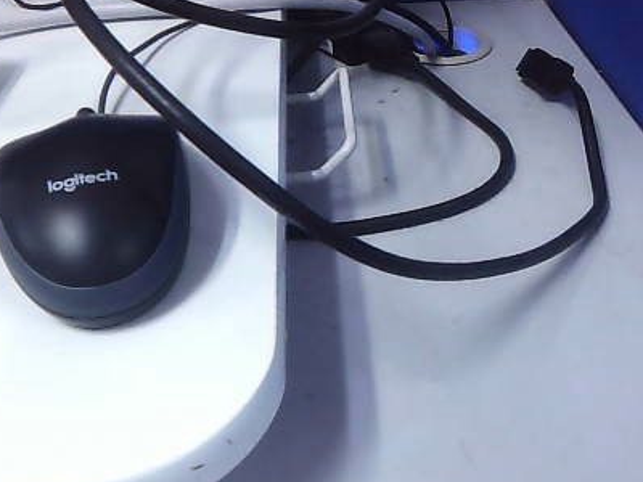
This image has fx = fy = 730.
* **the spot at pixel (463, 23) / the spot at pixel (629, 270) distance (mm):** 294
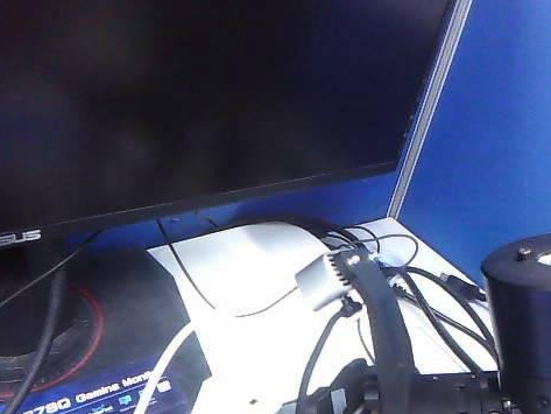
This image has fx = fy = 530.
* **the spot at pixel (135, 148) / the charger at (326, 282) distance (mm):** 147
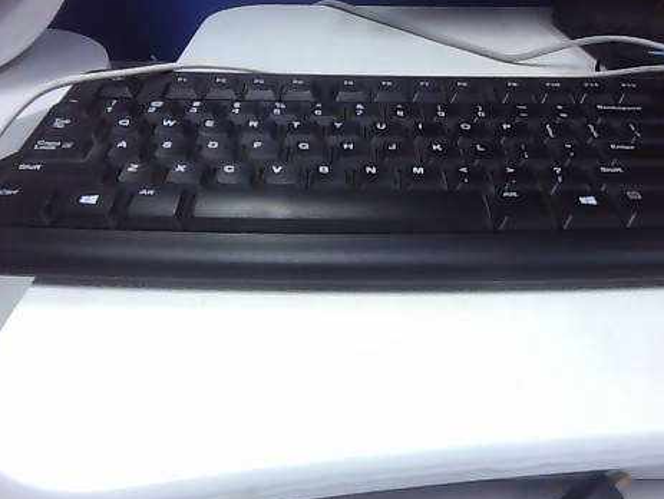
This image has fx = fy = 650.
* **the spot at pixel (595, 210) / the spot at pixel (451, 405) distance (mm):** 97
